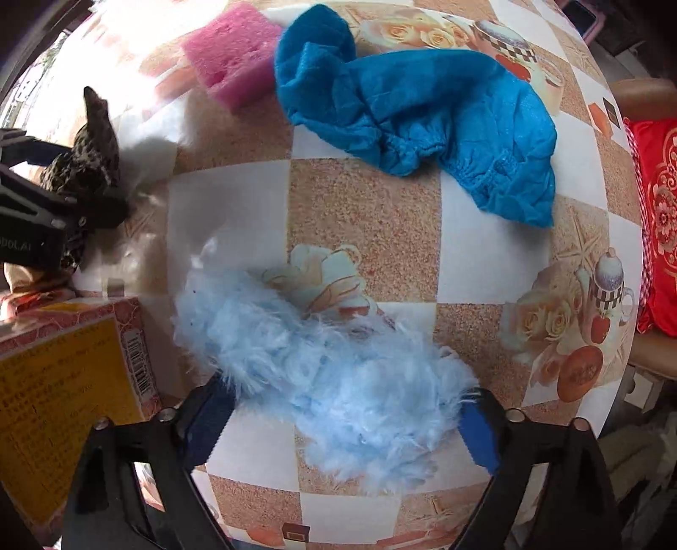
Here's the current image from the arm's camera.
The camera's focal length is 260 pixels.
### What is the distance between the camera and the spot at (388, 94) (centimeters)?
7.8cm

### How far does the spot at (228, 248) lie from the point of view of this shot (centimeters)?
11.7cm

### What is the distance between the spot at (458, 99) and the spot at (228, 248), measured point to point (centimeters)?
12.9cm

### If I'm looking through this camera, how far away is the spot at (295, 224) (centimeters)?
11.4cm

### Depth ordering question: the spot at (468, 315) in front of the spot at (458, 99) relative to the camera?
no

### Find the real distance, not the image one, between the spot at (295, 224) and the spot at (218, 162). (Unit: centimeters)
5.5cm

